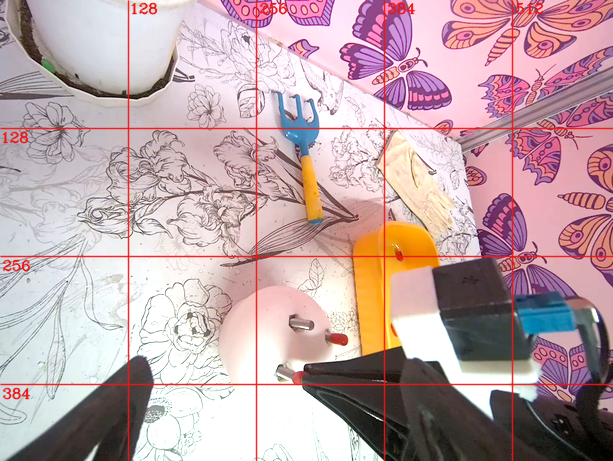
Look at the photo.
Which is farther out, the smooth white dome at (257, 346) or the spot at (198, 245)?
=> the spot at (198, 245)
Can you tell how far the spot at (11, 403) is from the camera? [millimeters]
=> 189mm
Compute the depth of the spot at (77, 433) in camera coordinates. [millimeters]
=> 56mm
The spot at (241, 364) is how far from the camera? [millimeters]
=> 230mm
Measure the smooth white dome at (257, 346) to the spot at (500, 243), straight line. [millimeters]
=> 795mm
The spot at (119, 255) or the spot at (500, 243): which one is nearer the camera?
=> the spot at (119, 255)
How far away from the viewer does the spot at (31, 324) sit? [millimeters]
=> 204mm
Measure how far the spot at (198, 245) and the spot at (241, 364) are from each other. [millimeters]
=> 143mm
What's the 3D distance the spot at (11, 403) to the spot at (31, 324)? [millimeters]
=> 58mm
